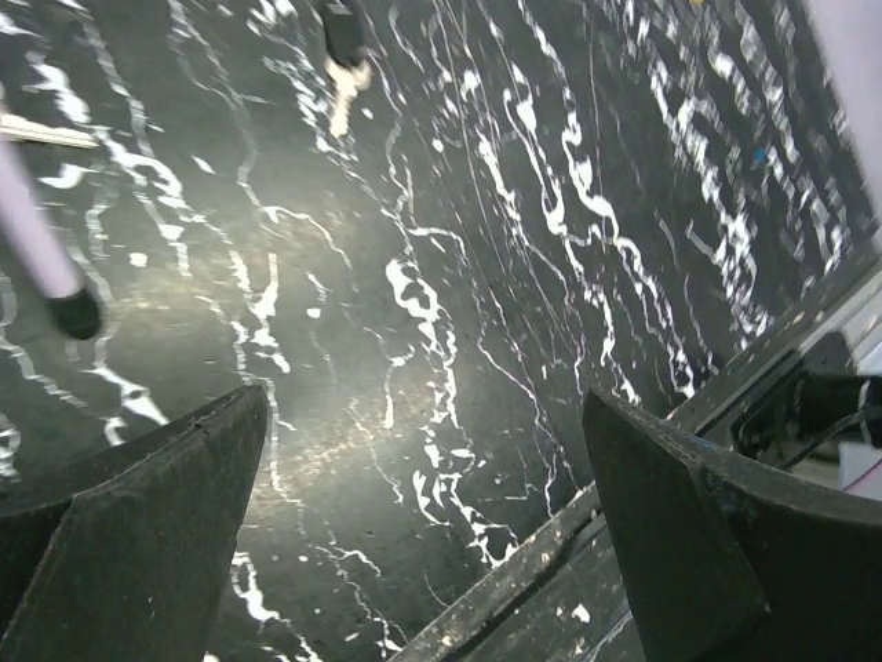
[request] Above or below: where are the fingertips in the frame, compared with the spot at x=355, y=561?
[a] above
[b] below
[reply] a
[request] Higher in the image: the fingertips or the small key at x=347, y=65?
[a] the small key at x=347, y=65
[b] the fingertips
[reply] a
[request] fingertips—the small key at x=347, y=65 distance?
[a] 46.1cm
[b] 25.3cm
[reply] b
